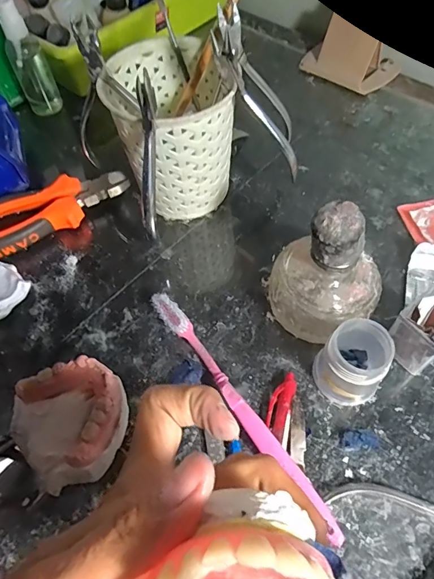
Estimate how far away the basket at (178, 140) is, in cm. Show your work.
Edge pixels: (166, 36), (166, 220)
True size parallel to the image plane ~ 15.4 cm
Apparent size = 220 - 36 = 184 px
Focal length ~ 420 px
Depth = focal length * true size / apparent size = 420 * 15.4 / 184 = 35.2 cm
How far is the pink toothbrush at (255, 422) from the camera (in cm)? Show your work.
Edge pixels: (156, 295), (343, 544)
True size parallel to the image plane ~ 20.7 cm
Apparent size = sqrt((343 - 156)**2 + (544 - 295)**2) = 311 px
Depth = focal length * true size / apparent size = 420 * 20.7 / 311 = 28.0 cm
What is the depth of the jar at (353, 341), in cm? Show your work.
Edge pixels: (381, 325), (327, 398)
True size parallel to the image plane ~ 6.0 cm
Apparent size = sqrt((381 - 327)**2 + (398 - 325)**2) = 91 px
Depth = focal length * true size / apparent size = 420 * 6.0 / 91 = 27.7 cm
